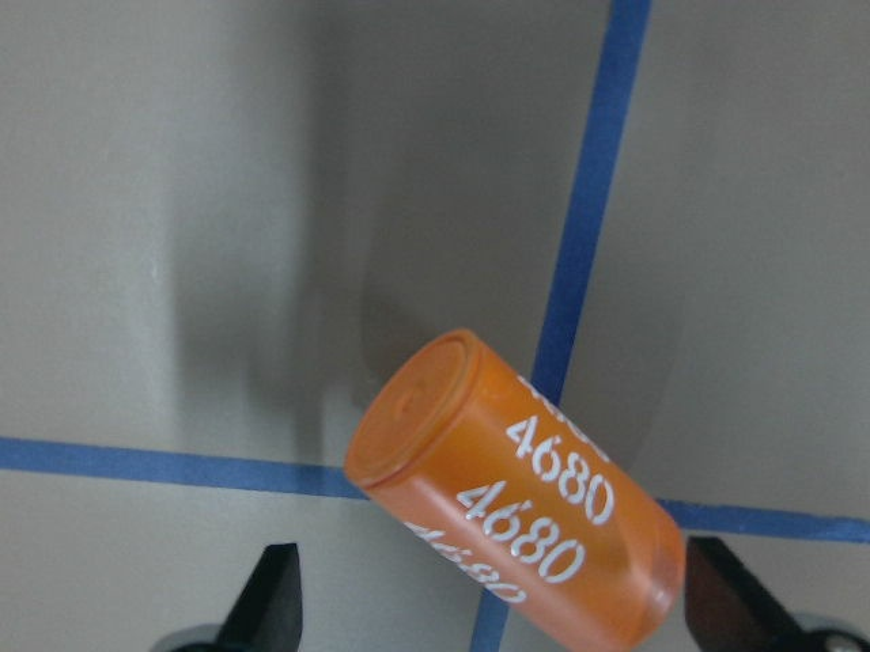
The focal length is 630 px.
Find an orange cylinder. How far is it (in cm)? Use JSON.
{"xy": [460, 448], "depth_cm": 12.9}
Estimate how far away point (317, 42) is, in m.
0.148
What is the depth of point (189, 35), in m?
0.145
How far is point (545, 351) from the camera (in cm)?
18.0
